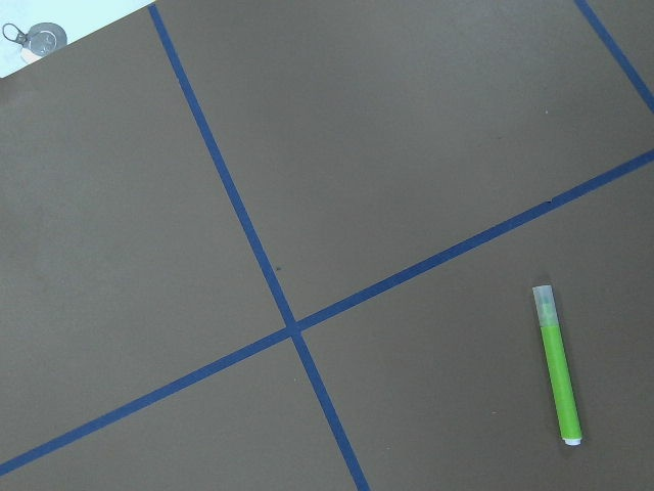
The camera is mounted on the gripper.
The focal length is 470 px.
1. When you look at this picture and think about how far things are from the camera, which would you say is nearer, the point at (495,197) or the point at (92,16)?
the point at (495,197)
2. Measure the straight-line distance from the point at (92,16) to the point at (478,188). Round it. Say it as you would aloud.
fifty-nine centimetres
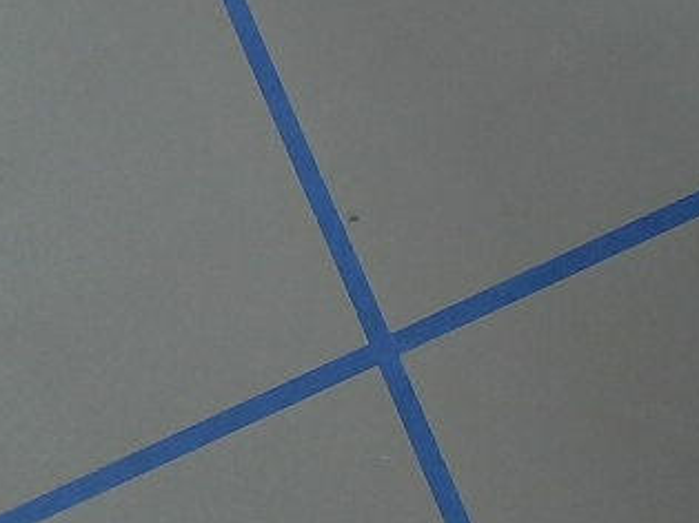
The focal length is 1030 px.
3. Measure the straight-line distance from the point at (274,424) to the point at (43,107). Round it. Say it as you would aloud.
nineteen centimetres
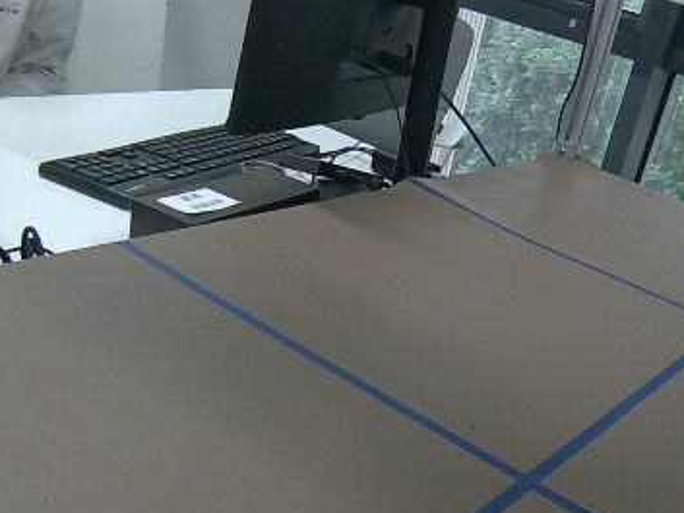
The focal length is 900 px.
4. Measure the straight-line distance from the point at (582,415) to the point at (413,192). Round it. Say it as you would aloud.
forty-six centimetres
